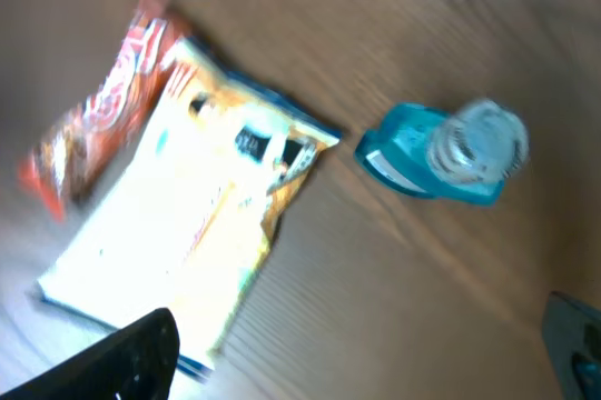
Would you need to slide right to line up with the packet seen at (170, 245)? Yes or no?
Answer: no
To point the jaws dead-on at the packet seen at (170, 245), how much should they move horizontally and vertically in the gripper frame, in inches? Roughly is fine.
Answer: It's 5 inches to the left and 3 inches down in the gripper's frame.
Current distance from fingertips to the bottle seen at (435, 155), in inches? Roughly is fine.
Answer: 4 inches from the fingertips.
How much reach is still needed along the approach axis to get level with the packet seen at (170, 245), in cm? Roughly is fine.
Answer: About 15 centimetres, forward only.
